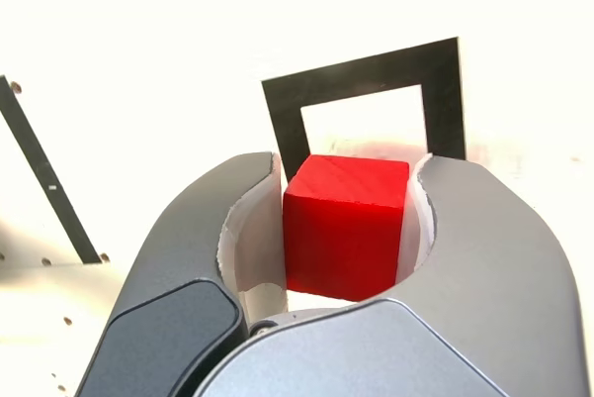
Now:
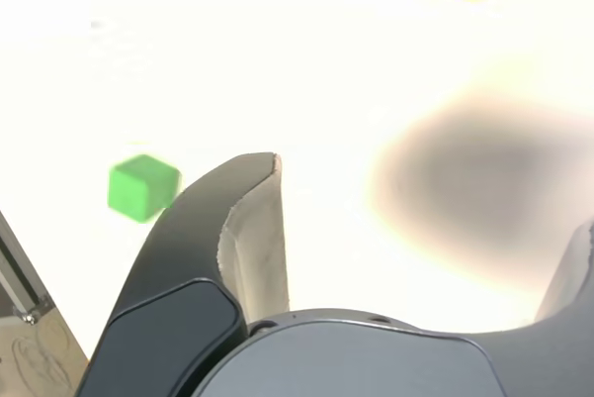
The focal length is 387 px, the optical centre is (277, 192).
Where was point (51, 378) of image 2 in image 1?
out of view
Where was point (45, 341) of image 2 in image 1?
out of view
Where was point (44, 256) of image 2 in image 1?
out of view
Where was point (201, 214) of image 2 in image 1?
moved
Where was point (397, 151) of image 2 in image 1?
out of view
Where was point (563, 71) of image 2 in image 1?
out of view
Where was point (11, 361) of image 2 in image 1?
out of view
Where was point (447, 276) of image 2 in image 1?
out of view
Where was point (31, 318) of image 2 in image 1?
out of view
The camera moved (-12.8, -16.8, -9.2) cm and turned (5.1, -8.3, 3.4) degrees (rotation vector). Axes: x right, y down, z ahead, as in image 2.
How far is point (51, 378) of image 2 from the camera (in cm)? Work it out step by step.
In image 1: out of view, so can't triangulate
Depth ~ 220.3 cm
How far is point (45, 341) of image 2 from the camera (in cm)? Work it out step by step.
In image 1: out of view, so can't triangulate
Depth ~ 207.1 cm
